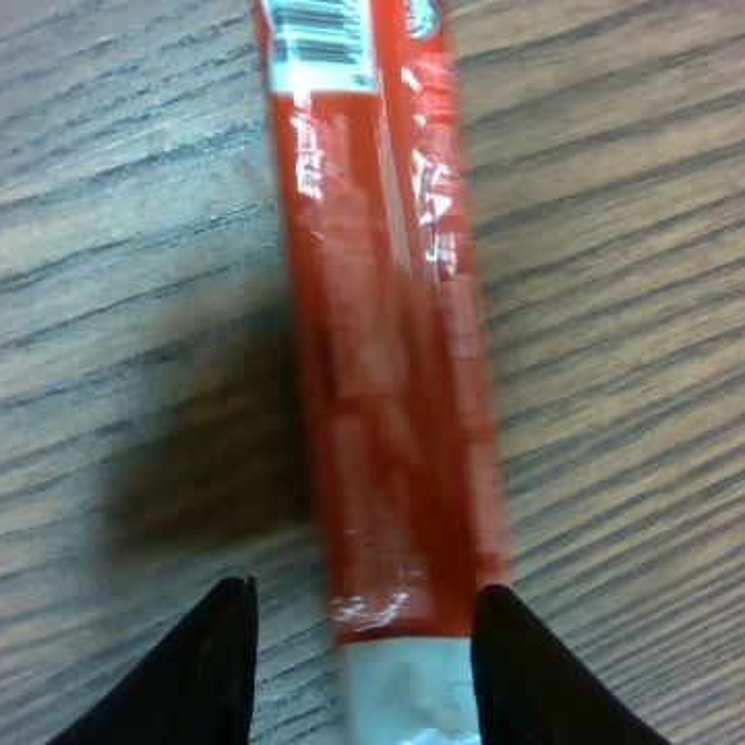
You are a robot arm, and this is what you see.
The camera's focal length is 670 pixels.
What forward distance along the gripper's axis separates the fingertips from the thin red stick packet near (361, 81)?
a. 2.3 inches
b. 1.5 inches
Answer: b
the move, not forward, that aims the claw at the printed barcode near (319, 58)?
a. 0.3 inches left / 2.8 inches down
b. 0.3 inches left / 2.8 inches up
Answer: b
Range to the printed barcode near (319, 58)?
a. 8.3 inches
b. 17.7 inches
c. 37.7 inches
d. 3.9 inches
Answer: d
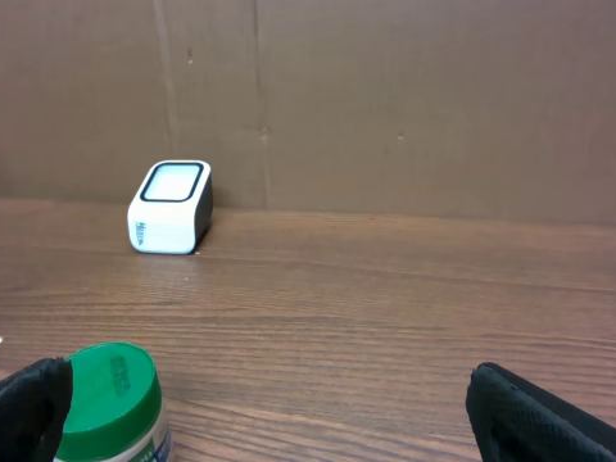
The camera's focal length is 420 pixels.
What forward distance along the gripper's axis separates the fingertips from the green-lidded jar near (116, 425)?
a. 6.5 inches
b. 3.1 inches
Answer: b
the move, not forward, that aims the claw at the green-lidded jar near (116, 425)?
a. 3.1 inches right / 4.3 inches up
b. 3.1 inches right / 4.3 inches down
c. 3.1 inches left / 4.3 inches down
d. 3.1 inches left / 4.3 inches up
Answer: c
